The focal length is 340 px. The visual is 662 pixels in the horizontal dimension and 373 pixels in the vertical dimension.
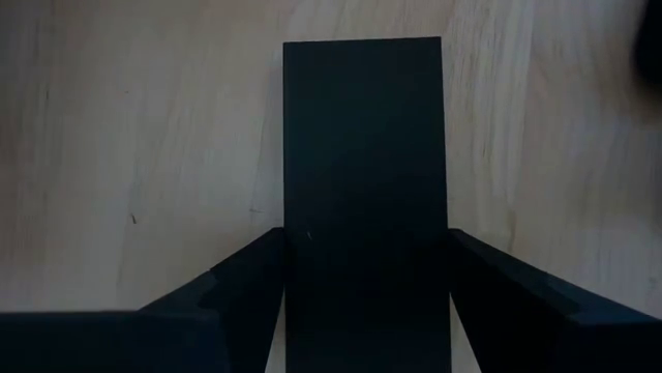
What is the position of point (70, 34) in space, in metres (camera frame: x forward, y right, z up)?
(0.102, -0.080, 0.047)

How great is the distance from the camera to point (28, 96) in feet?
0.339

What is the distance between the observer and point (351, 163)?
0.310 feet

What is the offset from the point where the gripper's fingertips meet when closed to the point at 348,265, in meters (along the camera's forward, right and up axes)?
(-0.015, -0.006, -0.003)

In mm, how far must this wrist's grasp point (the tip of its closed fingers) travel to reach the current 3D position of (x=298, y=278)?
26

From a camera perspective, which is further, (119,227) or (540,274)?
(119,227)

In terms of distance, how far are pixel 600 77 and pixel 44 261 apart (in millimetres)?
176

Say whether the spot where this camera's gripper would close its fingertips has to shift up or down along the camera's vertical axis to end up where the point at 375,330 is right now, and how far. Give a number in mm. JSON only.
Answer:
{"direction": "down", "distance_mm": 21}

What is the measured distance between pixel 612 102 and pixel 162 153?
0.434 feet

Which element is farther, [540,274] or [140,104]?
[140,104]

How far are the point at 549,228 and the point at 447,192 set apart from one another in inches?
1.24

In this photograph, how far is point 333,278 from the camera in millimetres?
94

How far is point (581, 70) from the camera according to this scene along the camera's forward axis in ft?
0.311

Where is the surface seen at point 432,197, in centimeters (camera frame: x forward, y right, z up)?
(9.4, 2.8, -0.3)

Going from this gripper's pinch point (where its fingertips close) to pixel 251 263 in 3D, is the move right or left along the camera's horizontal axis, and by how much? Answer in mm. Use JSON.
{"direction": "left", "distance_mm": 30}

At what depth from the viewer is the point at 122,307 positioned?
0.342 feet

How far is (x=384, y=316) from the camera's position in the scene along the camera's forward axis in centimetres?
9.4

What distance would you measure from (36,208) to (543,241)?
15.5cm

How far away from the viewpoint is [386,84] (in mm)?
94

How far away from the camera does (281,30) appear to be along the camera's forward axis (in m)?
0.099

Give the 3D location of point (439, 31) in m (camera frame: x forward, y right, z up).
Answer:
(0.096, 0.031, 0.045)

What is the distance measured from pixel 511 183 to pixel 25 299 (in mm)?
154

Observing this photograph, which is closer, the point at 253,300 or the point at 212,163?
the point at 253,300

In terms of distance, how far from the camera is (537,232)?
3.83 inches
